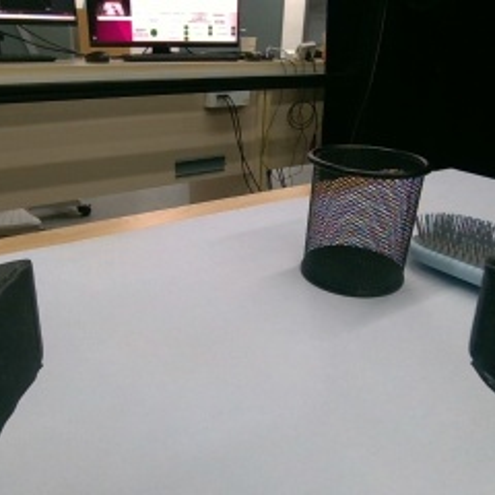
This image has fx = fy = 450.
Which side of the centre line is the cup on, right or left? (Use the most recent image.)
Right.
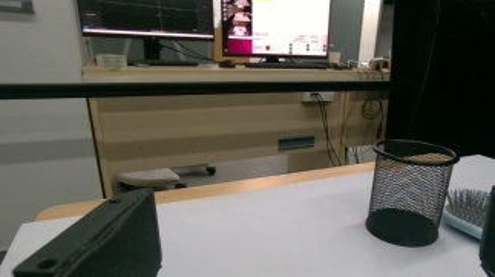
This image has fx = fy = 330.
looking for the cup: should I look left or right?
Right.
